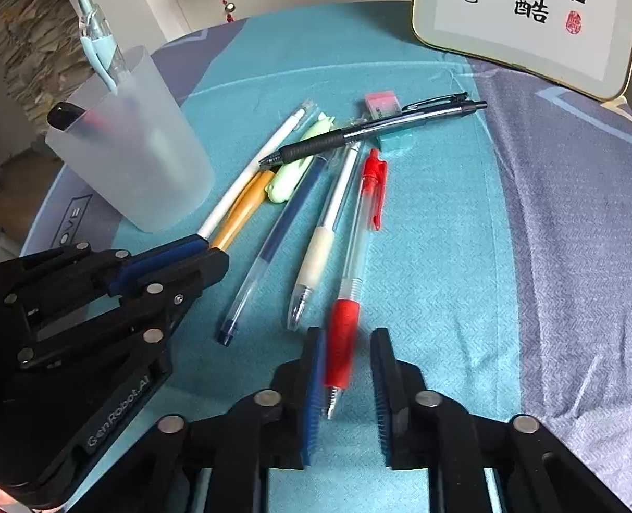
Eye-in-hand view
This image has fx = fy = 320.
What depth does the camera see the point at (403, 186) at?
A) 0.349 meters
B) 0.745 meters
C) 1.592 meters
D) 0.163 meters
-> D) 0.163 meters
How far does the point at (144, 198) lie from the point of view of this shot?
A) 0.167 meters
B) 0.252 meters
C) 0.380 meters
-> A) 0.167 meters
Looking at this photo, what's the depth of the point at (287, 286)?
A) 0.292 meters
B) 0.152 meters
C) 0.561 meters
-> B) 0.152 meters
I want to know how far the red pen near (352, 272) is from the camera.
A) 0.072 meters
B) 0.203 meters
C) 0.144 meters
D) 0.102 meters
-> C) 0.144 meters
